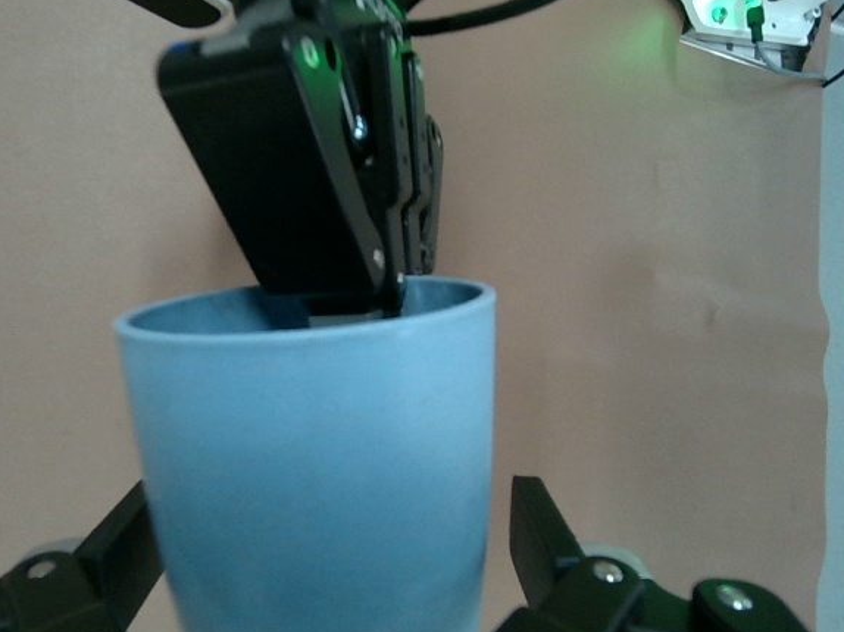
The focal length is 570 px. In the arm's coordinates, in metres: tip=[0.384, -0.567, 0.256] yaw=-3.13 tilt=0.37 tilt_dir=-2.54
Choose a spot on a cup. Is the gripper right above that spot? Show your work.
Cup: at (321, 479)
Where the gripper would land: (342, 509)
Offset right in the image: about -0.018 m
Offset up in the image: about 0.020 m
Image right, in the arm's axes = (cos(yaw), sin(yaw)) = (cos(-3.13), sin(-3.13)) = (-1.000, -0.012)
Image up, in the arm's axes = (-sin(yaw), cos(yaw)) = (0.012, -1.000)
Move = offset right * image right + offset up * image up = -0.018 * (-1.000, -0.012) + 0.020 * (0.012, -1.000) = (0.018, -0.020) m
New position = tip + move = (0.384, -0.567) + (0.018, -0.020) = (0.402, -0.587) m
Distance to move = sqrt(0.018^2 + (-0.020)^2) = 0.027 m
Lined up (within 0.02 m)? 0.027 >= 0.02, so no
